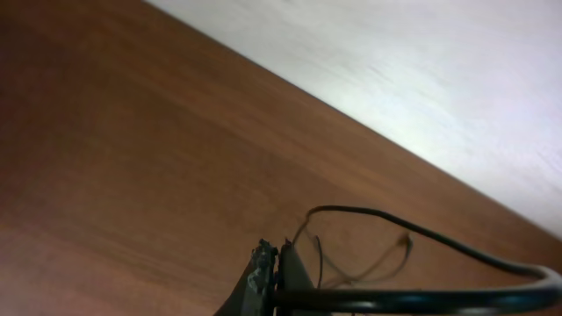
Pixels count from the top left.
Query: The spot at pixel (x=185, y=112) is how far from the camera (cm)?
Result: It's 50.3 cm away.
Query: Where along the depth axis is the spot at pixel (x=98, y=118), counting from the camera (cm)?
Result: Approximately 45.7 cm.
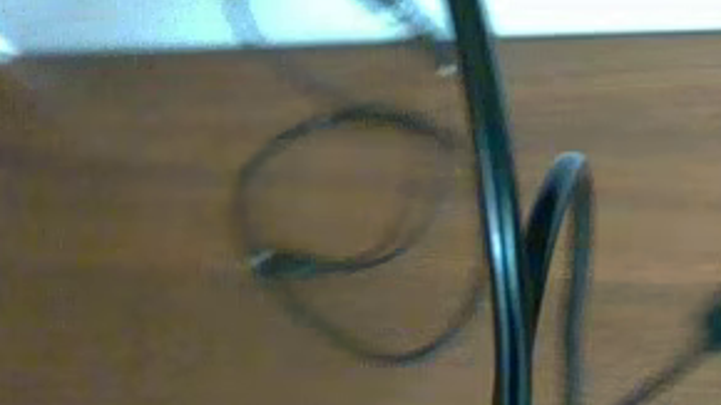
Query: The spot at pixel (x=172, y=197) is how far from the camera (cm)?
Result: It's 55.0 cm away.
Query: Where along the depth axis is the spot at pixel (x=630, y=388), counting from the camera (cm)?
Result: Approximately 39.7 cm.
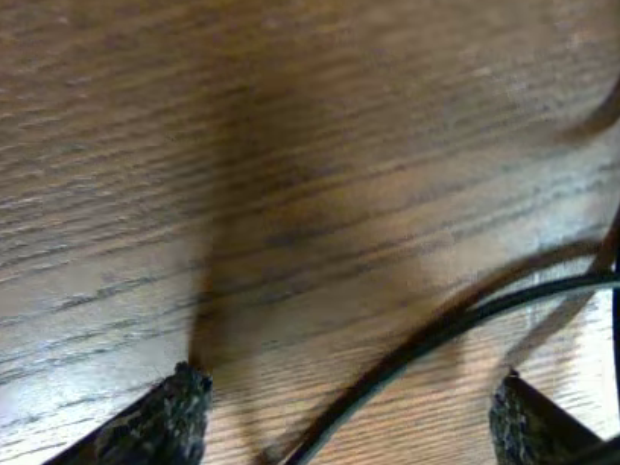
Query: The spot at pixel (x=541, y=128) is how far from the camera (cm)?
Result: It's 8.4 cm away.
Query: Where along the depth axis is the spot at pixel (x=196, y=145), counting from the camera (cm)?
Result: Approximately 8.4 cm.
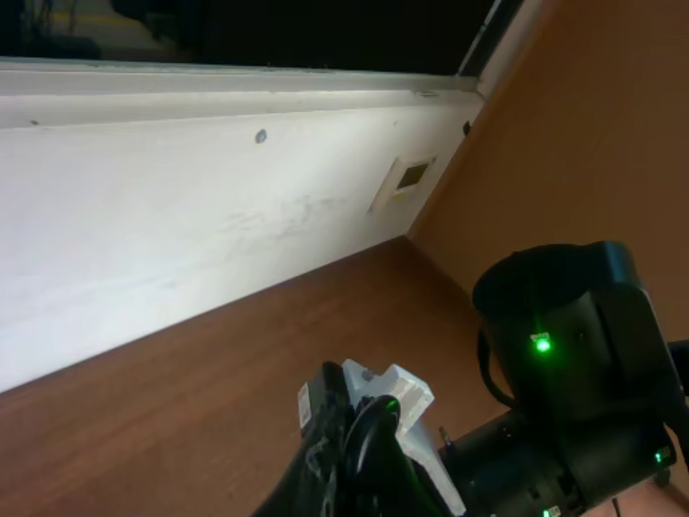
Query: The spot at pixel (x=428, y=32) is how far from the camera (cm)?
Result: It's 73.9 cm away.
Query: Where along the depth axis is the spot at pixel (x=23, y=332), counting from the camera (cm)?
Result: Approximately 52.3 cm.
